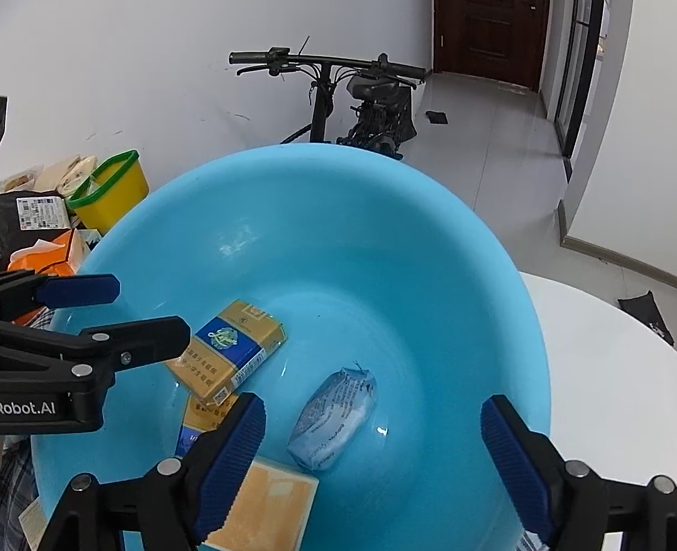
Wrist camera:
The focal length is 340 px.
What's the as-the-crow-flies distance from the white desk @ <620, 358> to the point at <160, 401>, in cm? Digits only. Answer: 42.6
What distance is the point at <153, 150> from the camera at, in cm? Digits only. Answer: 81.0
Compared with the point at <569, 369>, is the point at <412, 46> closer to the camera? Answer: no
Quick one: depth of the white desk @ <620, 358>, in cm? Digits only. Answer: 23.5
